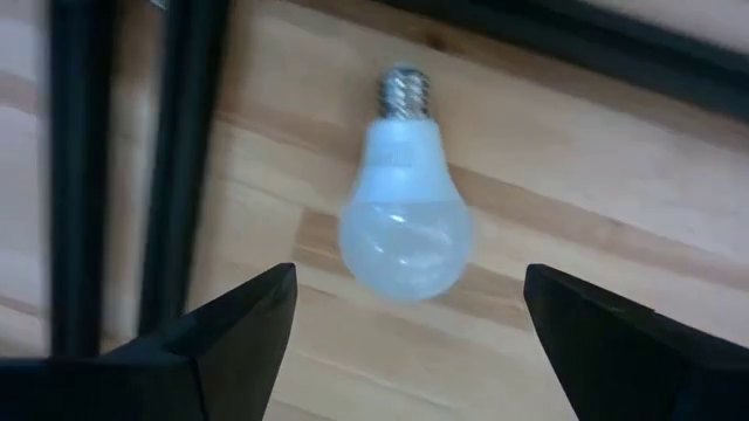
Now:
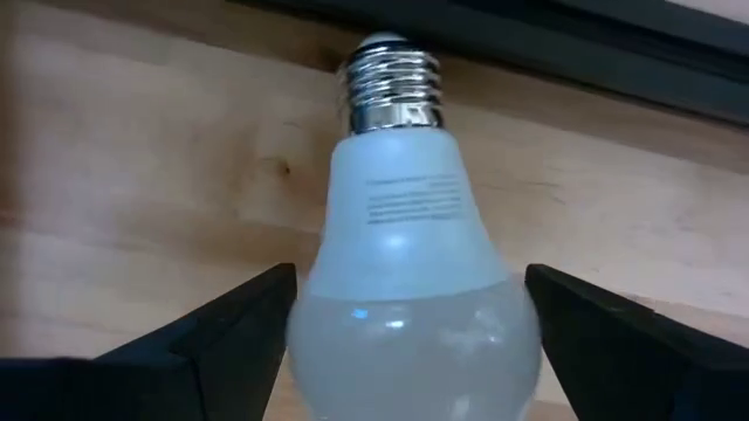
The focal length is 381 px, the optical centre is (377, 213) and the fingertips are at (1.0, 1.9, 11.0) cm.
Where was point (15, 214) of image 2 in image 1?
[235, 116]
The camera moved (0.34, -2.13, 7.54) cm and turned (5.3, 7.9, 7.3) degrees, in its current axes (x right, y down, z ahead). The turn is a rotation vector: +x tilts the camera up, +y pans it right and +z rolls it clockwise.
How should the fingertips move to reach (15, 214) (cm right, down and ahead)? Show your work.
In image 1: (235, 116)
Lens distortion: small
Without the rotation = (235, 116) rotated by (-5.3, -7.9, -7.3) degrees = (165, 171)
Disparity in x = 165 - 15 = 150 px
Pixels from centre = 165 - 377 = -212 px
Depth = (focal length × move right - pixels from centre × move ahead) / disparity = (381 × 0.34 - (-212) × 7.54) / 150 = (129.54 - (-1598.48)) / 150 = 1728.02 / 150 = 11.5 cm
Right of the camera ≈ -11.1 cm
Down from the camera ≈ 0.0 cm
Offset = (right, down, depth) - fingertips = (-11.1, 0.0, 11.5) - (1.0, 1.9, 11.0) = (-12.1, -1.9, 0.5) cm
Between the fingers? no
